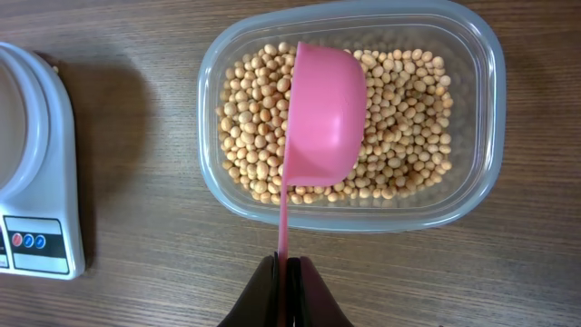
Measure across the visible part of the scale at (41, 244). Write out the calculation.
Actual size ≈ 20.2 cm
Edges: (42, 60), (42, 276)
Apparent size = 276 - 60 = 216 px
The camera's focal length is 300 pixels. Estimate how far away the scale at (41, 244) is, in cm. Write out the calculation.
Depth = focal length × actual size / apparent size = 300 × 20.2 / 216 = 28.1 cm
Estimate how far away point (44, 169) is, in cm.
25.9
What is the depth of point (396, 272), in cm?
22.3
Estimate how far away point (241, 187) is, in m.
0.17
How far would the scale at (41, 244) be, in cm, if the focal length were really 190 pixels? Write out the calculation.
Depth = focal length × actual size / apparent size = 190 × 20.2 / 216 = 17.8 cm
